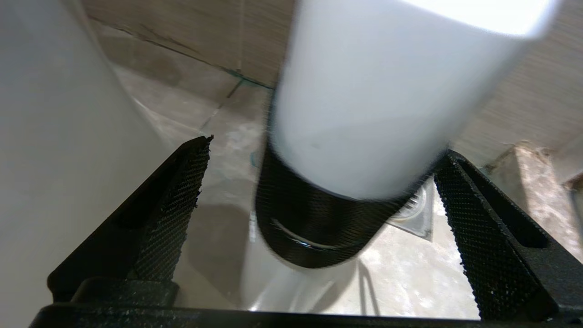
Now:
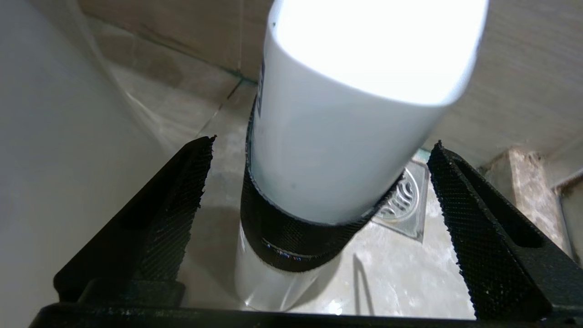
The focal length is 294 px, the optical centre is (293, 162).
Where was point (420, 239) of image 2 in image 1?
[428, 238]
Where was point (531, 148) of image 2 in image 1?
[538, 144]
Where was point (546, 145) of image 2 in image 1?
[554, 140]
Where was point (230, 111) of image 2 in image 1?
[230, 110]
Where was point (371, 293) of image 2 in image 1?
[378, 294]
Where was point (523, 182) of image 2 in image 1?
[532, 178]
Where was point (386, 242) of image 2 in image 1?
[394, 241]
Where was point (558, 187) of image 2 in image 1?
[569, 182]
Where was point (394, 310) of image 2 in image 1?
[405, 312]
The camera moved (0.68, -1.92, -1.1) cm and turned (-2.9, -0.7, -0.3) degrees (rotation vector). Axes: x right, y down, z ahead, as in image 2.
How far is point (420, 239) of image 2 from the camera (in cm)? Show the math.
Same point in image 1: (428, 238)
Lens distortion: small
Without the rotation = (428, 238) rotated by (2.9, 0.7, 0.3) degrees = (430, 223)
Disparity in y = 223 - 239 = -16 px
Pixels from centre = 223 - 162 = 61 px
Depth = (focal length * move down - pixels from centre * move ahead) / disparity = (294 * (-1.92) - 61 * (-1.1)) / (-16) = (-564.48 - (-67.1)) / (-16) = -497.38 / (-16) = 31.1 cm
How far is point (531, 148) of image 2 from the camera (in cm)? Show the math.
Same point in image 1: (538, 144)
Lens distortion: small
Without the rotation = (538, 144) rotated by (2.9, 0.7, 0.3) degrees = (545, 130)
Disparity in y = 130 - 148 = -18 px
Pixels from centre = 130 - 162 = -32 px
Depth = (focal length * move down - pixels from centre * move ahead) / disparity = (294 * (-1.92) - (-32) * (-1.1)) / (-18) = (-564.48 - 35.2) / (-18) = -599.68 / (-18) = 33.3 cm
